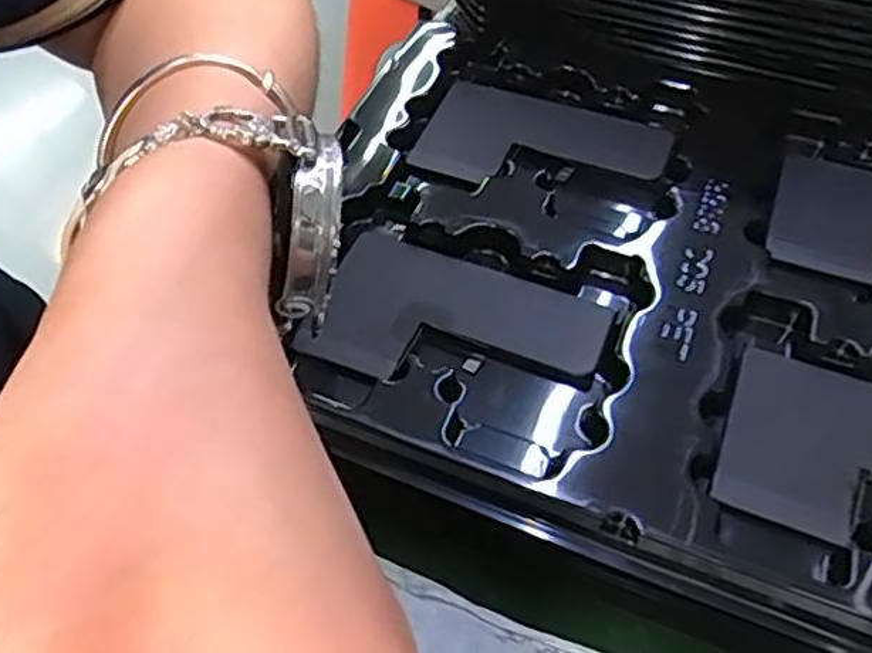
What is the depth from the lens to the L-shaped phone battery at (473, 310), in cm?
27.7
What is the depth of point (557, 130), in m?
0.33
